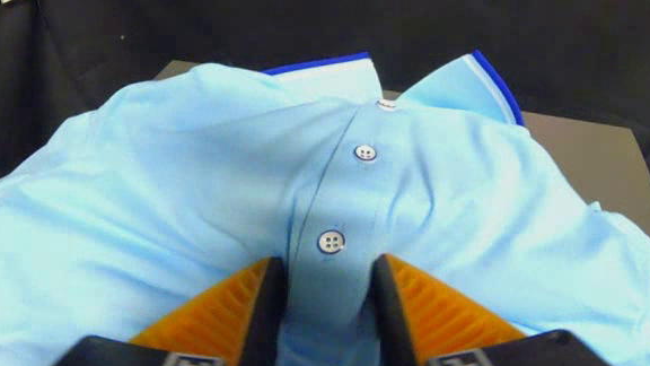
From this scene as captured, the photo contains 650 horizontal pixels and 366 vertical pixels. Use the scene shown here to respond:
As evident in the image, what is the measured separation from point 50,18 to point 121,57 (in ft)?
0.748

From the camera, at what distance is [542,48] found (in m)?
0.606

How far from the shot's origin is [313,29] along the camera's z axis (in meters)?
0.665

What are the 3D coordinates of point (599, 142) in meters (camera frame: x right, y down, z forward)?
(0.208, -0.023, 0.224)

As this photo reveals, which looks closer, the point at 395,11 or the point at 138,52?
the point at 395,11

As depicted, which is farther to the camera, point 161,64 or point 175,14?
point 161,64

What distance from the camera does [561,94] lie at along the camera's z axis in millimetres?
693

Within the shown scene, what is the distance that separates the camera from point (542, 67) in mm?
644

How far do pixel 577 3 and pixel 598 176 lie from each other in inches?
21.71

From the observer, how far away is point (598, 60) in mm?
592

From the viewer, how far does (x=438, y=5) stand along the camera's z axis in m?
0.576

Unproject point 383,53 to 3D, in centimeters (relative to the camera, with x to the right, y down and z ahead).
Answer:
(11.8, -29.3, 69.1)

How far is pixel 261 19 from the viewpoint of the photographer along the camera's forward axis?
658 mm

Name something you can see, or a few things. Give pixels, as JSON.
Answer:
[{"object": "lowest visible button", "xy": [332, 242]}, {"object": "shirt", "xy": [163, 211]}, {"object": "collar", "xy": [462, 87]}]

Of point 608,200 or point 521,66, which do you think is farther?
point 521,66

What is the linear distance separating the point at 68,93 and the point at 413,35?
86.4 cm

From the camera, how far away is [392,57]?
0.697 m

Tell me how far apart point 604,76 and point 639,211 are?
661 mm
